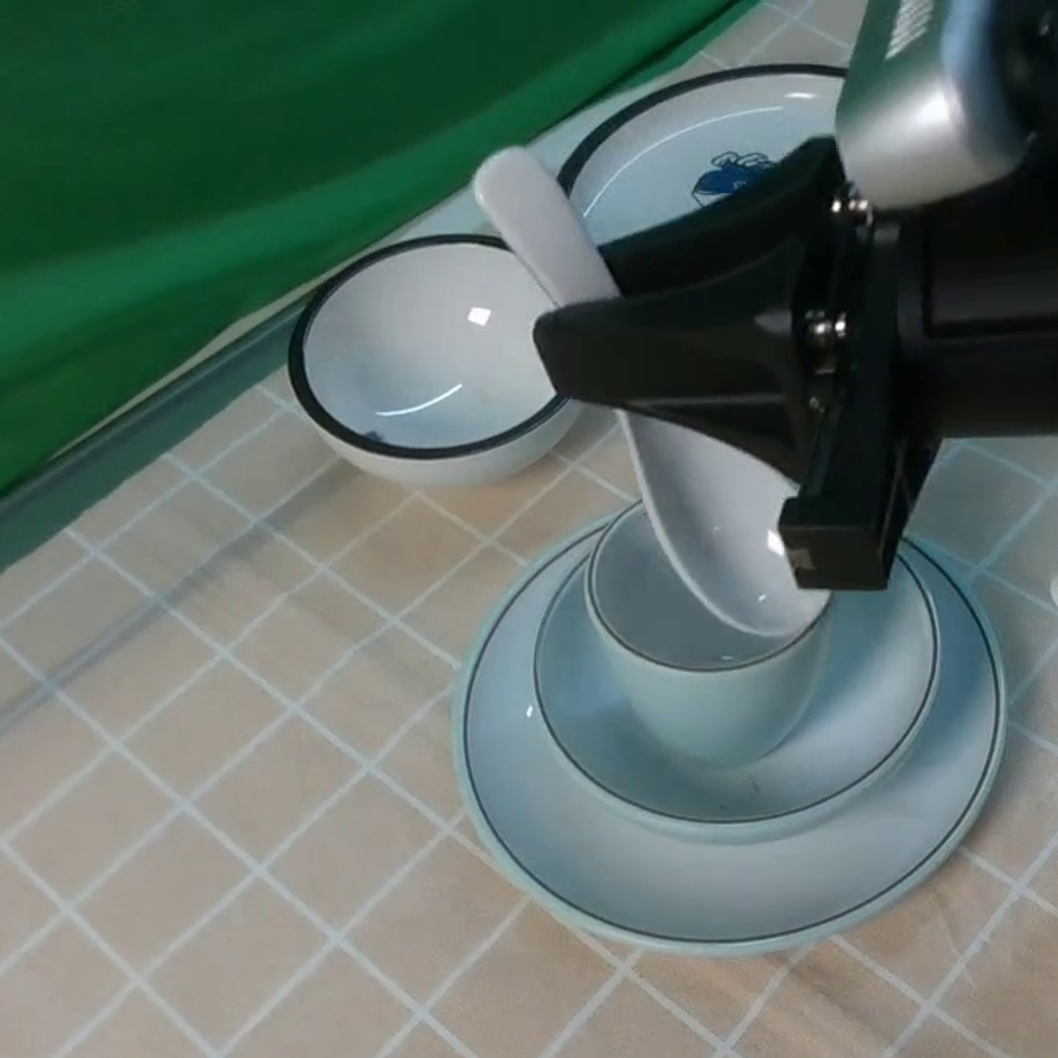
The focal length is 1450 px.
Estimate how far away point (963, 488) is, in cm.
54.7
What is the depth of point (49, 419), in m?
0.591
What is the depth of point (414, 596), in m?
0.537
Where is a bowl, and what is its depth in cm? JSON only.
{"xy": [429, 400], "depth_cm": 56.3}
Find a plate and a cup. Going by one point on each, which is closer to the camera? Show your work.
Plate: at (678, 896), depth ≈ 44.1 cm
Cup: at (722, 681), depth ≈ 39.8 cm
Compare the depths: 39.8 < 44.1
Answer: cup
